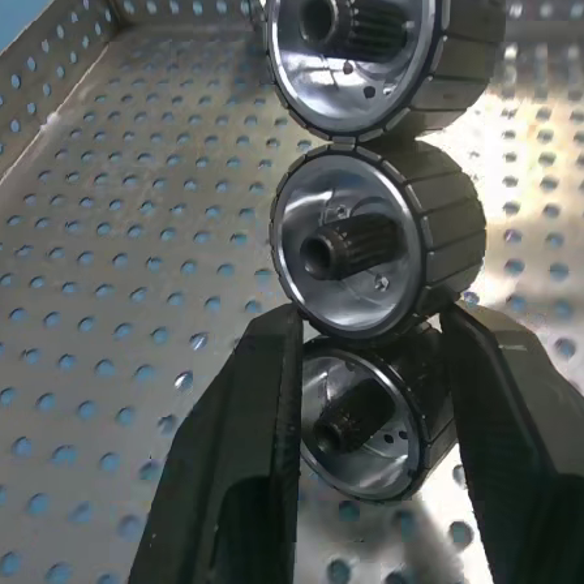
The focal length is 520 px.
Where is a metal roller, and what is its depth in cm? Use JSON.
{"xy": [383, 46], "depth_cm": 7.9}
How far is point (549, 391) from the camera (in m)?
0.07
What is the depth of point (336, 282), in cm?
9.4
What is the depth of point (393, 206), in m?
0.08
